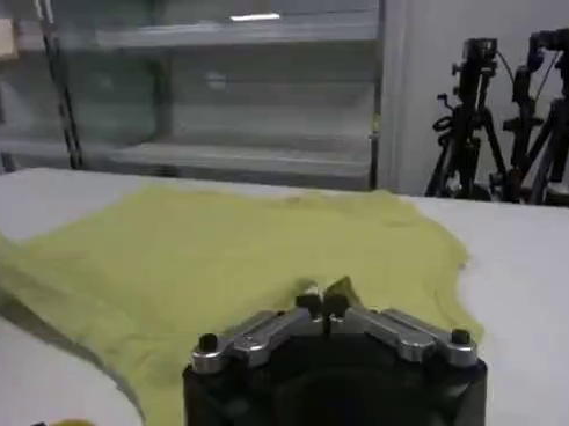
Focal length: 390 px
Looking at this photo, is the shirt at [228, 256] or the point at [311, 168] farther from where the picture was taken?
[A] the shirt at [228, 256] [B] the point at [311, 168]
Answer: B
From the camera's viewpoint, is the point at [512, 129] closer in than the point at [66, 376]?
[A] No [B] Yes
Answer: A
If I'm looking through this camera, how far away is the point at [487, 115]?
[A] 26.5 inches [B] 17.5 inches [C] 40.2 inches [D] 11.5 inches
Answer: C
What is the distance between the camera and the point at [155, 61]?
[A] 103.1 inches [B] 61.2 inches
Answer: B
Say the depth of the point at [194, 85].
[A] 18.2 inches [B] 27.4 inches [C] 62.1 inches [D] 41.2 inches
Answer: C
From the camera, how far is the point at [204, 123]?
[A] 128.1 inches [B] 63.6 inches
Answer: B
